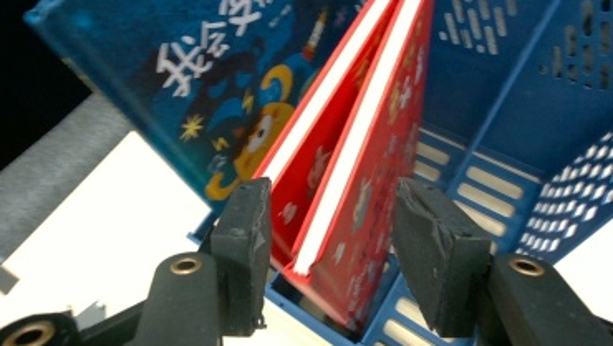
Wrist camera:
For the spot at pixel 295,295 versus the spot at pixel 9,58, the deeper object is the spot at pixel 9,58.
Between the spot at pixel 295,295 and the spot at pixel 43,88, the distance is 117.1 cm.
The camera sees the spot at pixel 48,20 at a depth of 13.3 cm.
The spot at pixel 43,88 lies at roughly 111.0 cm from the camera.
